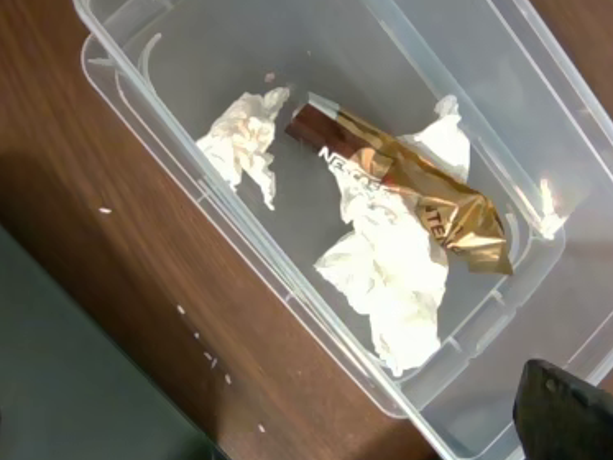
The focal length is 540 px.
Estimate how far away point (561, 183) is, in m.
0.35
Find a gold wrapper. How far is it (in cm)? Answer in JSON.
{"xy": [454, 211], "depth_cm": 32.9}
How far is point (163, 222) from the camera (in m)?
0.34
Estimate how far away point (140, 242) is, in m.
0.33
